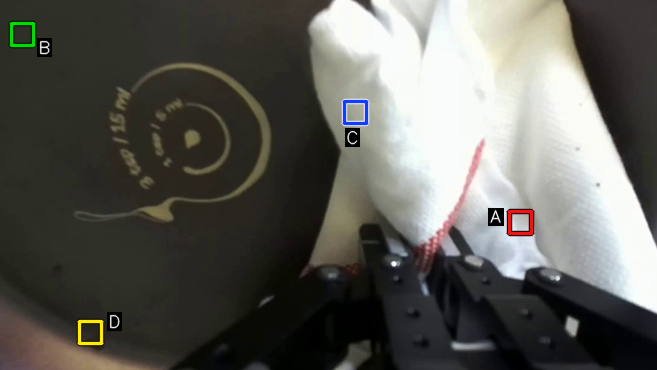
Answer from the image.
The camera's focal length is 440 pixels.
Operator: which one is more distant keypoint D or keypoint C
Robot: Keypoint D
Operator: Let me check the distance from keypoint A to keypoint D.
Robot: 18.9 cm
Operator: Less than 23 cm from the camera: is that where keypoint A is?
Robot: Yep
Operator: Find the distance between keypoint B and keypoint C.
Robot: 11.8 cm
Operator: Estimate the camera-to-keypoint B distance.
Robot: 15.2 cm
